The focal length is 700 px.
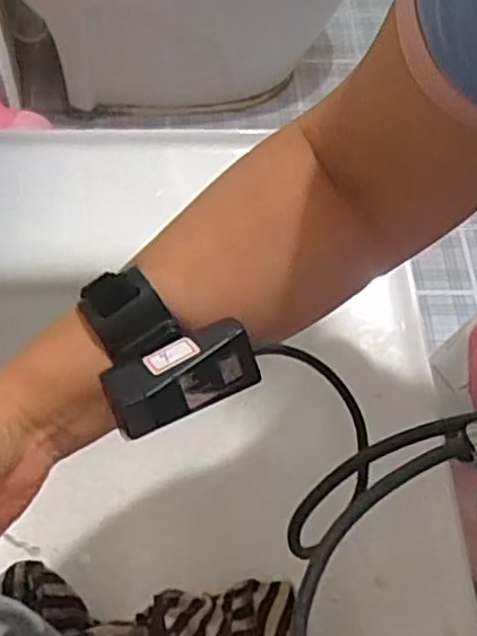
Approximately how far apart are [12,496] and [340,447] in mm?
307

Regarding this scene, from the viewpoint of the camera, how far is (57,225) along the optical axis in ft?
1.718

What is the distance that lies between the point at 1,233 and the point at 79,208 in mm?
62

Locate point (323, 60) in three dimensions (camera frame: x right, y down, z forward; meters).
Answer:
(0.186, -0.581, 1.563)

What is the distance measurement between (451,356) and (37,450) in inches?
19.03

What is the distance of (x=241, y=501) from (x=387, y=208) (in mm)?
303

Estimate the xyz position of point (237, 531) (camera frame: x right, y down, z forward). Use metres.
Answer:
(-0.003, 0.166, 0.568)

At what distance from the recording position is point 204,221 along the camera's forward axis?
35.9 cm

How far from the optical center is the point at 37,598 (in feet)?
1.653

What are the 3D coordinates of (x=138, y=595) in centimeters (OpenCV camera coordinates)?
(-7.9, 21.2, 55.1)

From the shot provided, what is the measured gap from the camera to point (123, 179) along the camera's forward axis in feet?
1.757

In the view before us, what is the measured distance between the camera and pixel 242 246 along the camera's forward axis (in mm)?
347

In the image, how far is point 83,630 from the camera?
503mm

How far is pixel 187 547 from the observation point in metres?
0.563

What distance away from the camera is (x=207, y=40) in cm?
131.3

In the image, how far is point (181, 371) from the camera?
30.9 centimetres
